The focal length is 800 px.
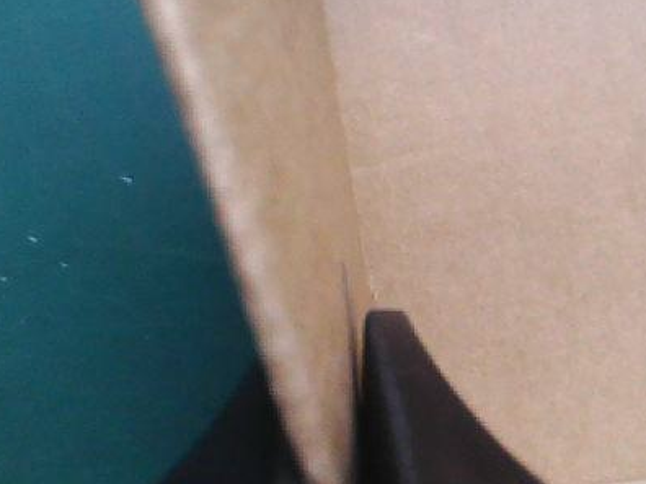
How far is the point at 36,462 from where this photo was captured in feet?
0.728

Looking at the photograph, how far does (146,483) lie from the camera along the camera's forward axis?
221mm

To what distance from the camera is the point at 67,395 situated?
0.216 meters

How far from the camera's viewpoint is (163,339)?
0.211m

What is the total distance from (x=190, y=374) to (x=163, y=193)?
0.047m

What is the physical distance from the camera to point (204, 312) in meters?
0.208

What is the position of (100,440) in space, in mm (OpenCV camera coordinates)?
(-58, 51, 219)

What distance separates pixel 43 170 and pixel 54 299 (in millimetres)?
33

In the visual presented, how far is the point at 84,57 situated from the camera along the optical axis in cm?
19.6

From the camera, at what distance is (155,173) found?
20.1 centimetres

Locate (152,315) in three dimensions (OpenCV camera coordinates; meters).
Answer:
(-0.043, 0.018, 0.209)

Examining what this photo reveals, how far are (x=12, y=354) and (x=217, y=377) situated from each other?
54mm

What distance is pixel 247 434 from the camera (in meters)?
0.086

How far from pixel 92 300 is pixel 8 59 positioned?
64mm

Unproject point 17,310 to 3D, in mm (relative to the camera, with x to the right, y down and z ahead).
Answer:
(-78, 17, 212)

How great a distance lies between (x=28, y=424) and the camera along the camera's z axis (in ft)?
0.720

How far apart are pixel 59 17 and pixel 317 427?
0.145 m

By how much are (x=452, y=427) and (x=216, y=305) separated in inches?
5.04
